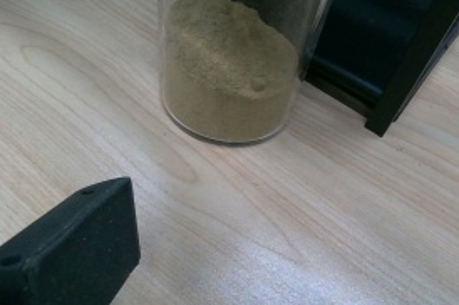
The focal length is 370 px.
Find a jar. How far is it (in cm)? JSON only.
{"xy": [242, 9], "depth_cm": 7.9}
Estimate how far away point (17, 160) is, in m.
0.092
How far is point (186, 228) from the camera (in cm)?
9.0
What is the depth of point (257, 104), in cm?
9.8
